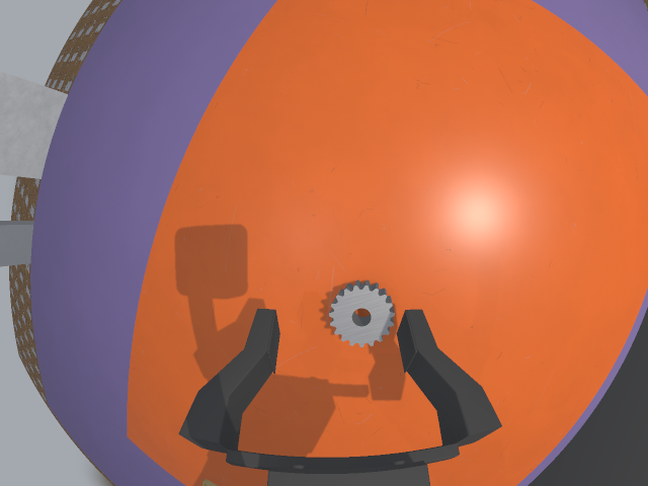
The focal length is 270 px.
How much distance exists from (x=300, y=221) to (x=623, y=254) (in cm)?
26.0

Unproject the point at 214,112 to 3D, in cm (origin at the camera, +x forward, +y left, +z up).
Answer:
(17.8, 8.5, 10.0)

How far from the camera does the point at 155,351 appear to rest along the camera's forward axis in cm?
20.1

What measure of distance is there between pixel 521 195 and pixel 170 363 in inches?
12.05

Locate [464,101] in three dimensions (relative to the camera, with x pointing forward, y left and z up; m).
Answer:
(0.142, -0.092, 0.093)

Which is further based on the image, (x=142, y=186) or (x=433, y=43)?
(x=142, y=186)

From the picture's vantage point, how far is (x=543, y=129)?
131mm

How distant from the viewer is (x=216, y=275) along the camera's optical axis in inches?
7.15

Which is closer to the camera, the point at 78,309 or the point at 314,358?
the point at 314,358

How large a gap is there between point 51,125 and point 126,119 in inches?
65.52

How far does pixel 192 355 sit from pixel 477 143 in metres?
0.264

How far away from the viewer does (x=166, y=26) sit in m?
0.190

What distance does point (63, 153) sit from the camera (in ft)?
0.767

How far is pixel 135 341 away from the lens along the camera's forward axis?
0.207 m

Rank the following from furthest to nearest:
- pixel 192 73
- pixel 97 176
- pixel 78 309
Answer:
pixel 78 309 > pixel 97 176 > pixel 192 73

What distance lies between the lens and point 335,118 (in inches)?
6.30

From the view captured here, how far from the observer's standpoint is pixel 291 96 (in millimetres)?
165
